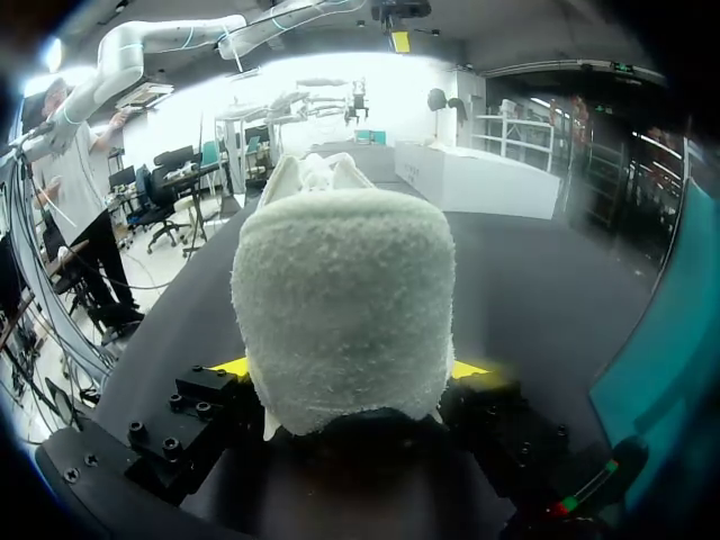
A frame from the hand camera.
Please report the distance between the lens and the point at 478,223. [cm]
Looks like 32.8 centimetres.
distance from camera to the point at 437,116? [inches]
I'd estimate 145.3 inches.
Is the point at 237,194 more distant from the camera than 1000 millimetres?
yes
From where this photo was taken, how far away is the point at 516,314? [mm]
The depth is 163 millimetres.
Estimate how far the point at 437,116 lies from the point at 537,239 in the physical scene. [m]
Roughly 4.746 metres in a straight line.
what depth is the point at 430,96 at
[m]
Roughly 3.373 metres from the viewpoint.
